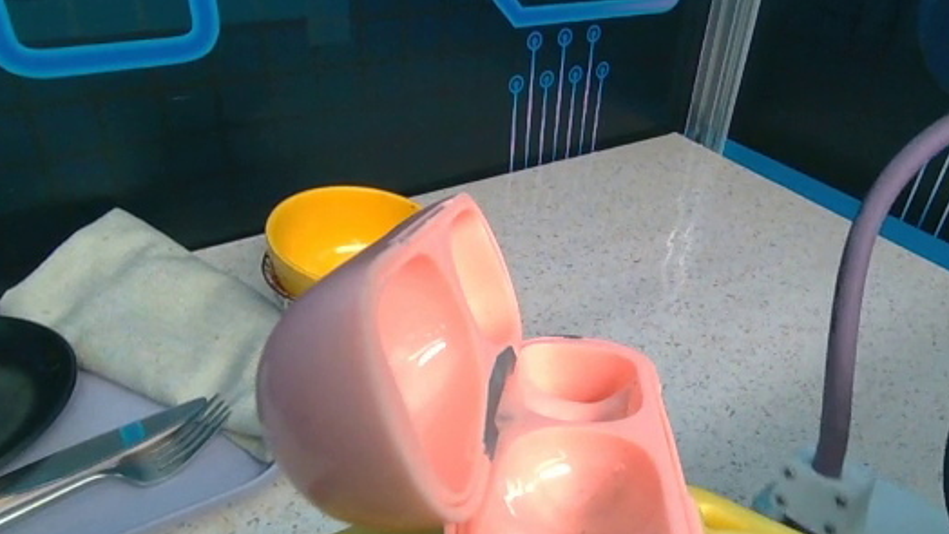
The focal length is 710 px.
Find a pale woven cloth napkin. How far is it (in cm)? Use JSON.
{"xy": [162, 324], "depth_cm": 42.4}
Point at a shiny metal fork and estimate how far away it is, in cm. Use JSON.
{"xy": [162, 457], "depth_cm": 36.2}
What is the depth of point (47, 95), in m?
0.44
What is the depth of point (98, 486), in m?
0.35
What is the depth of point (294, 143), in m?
0.56
